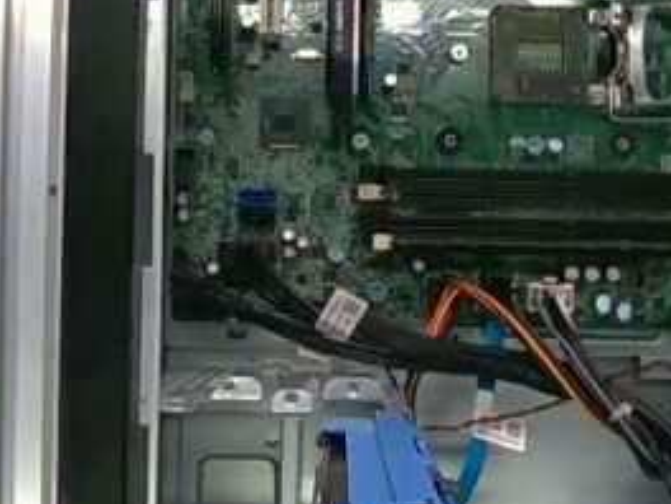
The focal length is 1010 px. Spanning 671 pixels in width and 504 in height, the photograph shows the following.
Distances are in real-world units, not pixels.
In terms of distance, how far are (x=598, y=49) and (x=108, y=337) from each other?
0.263 metres

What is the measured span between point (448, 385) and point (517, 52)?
5.82 inches

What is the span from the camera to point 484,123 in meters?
0.437

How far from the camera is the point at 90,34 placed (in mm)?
280

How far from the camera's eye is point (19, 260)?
1.486 feet

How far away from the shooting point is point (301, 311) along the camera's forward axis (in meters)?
0.371

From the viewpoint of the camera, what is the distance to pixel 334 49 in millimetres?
369

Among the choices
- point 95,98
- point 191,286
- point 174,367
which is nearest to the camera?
point 95,98

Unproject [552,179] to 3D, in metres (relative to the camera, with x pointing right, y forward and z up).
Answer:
(0.092, 0.430, 0.031)

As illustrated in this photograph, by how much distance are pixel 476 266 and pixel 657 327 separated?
8.4cm

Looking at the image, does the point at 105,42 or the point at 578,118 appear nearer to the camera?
the point at 105,42

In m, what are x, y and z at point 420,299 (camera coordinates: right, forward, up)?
(0.036, 0.430, -0.020)

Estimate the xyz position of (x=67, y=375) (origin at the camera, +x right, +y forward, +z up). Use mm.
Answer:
(-74, 276, -34)

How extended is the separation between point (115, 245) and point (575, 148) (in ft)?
0.763

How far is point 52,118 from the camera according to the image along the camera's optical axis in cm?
45.8

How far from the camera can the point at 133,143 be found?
11.00 inches

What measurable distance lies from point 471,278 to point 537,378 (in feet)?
0.196

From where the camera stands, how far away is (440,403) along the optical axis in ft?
1.300

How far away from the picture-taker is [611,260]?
16.91 inches

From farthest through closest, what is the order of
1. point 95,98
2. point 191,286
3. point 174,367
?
point 174,367 > point 191,286 > point 95,98

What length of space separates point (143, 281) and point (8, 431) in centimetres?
20.4

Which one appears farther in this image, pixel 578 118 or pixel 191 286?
pixel 578 118
